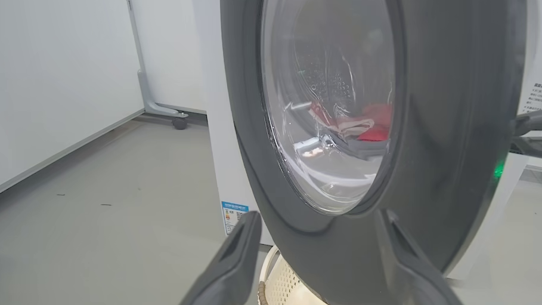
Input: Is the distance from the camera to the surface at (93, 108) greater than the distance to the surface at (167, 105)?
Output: Nope
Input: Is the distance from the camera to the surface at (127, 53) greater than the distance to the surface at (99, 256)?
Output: Yep
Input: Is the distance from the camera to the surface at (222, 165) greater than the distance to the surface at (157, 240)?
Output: Nope
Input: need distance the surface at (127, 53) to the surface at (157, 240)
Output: Roughly 32.2 inches in a straight line.
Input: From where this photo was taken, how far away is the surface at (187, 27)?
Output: Close to 47.2 inches.
